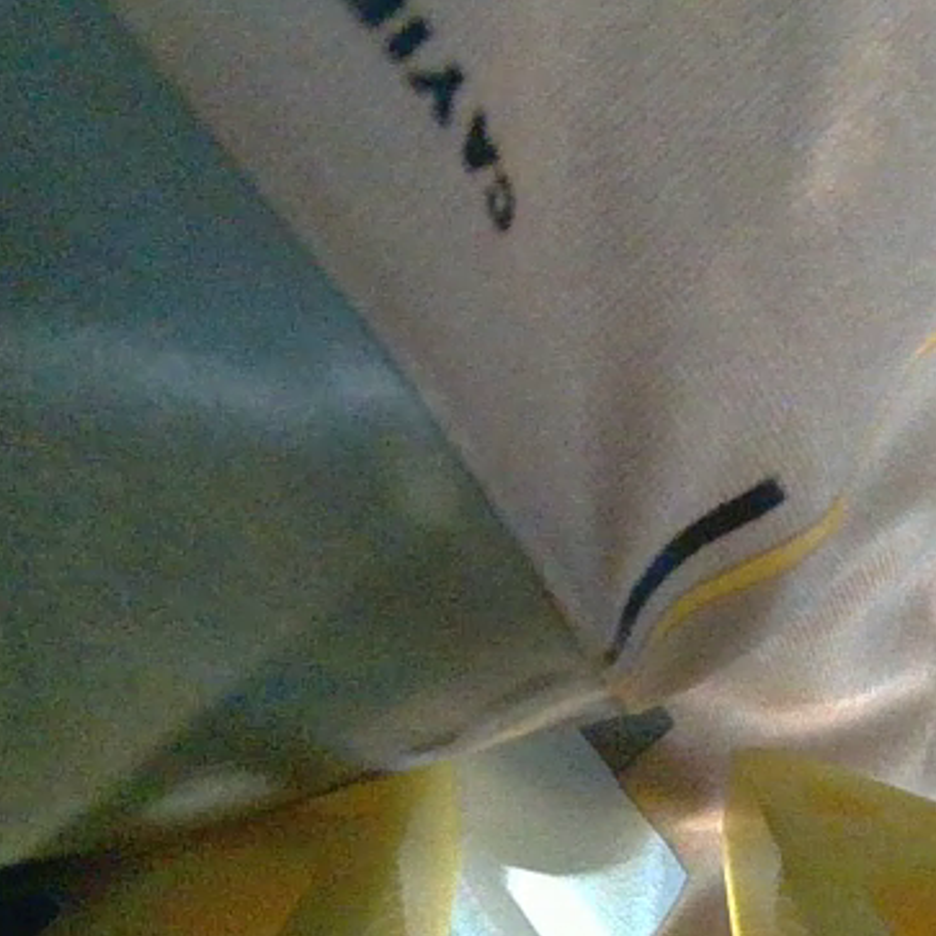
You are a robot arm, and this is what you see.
I'm trying to aim at the white label near 571,836 — tell me the sideways and up/down shift. (in centimetres)
Answer: 0.2 to the left, 0.6 down
Relative to where the hand is now, is the tan t-shirt near 782,199 left or right?
Answer: right
how much further does the gripper need to advance to be level with the tan t-shirt near 782,199
(in centimetres) Just the number.
Answer: 1.3
What distance is the white label near 571,836 from the camera at (centimetres)? Just the number.
Answer: 9.7
